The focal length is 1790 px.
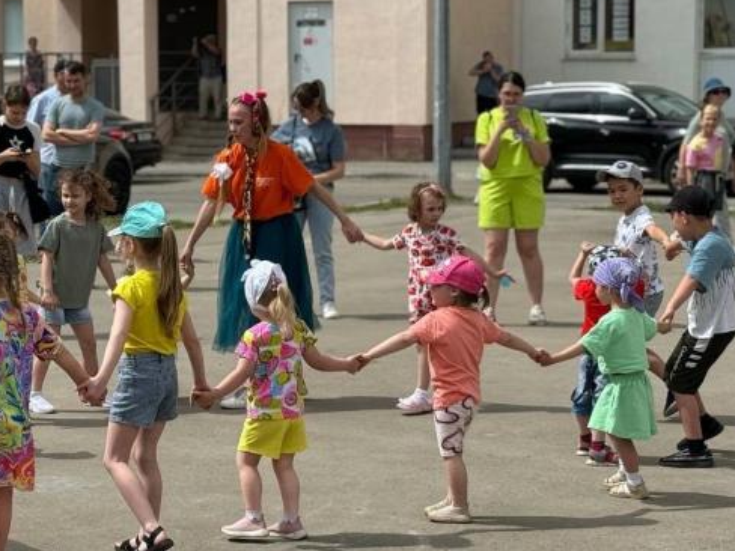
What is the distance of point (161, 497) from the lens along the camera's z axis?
26.6ft

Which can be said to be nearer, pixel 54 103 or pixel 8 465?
pixel 8 465

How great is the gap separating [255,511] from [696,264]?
2.88 meters

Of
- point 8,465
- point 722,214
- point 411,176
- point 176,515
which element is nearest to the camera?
point 8,465

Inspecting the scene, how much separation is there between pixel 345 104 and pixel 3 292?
2866 centimetres

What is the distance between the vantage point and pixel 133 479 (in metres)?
7.20

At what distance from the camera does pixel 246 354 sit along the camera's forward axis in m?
7.47

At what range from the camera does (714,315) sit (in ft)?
30.3

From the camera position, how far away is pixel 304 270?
10385 millimetres

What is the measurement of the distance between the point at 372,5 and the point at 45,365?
81.8 feet

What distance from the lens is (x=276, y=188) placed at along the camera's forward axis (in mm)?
10177

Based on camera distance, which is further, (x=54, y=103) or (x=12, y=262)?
(x=54, y=103)

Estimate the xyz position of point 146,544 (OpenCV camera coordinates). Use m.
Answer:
(-0.87, 1.06, 7.05)

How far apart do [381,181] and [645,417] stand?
72.4ft

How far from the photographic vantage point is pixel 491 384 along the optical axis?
11.3m

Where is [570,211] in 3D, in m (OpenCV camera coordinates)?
(2.62, -0.83, 23.33)

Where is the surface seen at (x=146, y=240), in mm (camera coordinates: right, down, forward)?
(-911, -146, 7360)

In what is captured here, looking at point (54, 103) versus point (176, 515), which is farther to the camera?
point (54, 103)

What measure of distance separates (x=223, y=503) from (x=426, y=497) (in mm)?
950

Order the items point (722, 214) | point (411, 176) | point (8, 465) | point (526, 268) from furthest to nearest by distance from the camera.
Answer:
point (411, 176) → point (722, 214) → point (526, 268) → point (8, 465)

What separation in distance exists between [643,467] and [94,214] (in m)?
3.38

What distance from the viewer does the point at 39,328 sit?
22.3 feet

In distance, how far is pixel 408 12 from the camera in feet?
113
